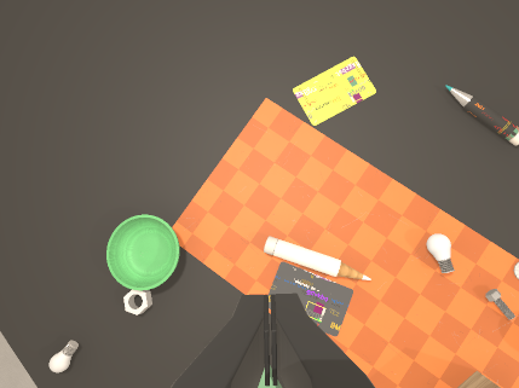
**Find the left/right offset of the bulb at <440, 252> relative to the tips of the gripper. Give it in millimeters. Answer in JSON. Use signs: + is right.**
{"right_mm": 180}

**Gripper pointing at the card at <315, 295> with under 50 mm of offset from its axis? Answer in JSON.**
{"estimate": false}

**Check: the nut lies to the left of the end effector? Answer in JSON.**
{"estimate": true}

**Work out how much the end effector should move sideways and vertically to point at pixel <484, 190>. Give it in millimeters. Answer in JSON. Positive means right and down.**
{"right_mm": 241, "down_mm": -5}

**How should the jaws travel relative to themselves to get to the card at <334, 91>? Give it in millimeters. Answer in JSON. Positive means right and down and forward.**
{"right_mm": 81, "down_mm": -118, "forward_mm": 319}

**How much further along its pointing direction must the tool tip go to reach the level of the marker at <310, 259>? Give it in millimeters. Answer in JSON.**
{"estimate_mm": 244}

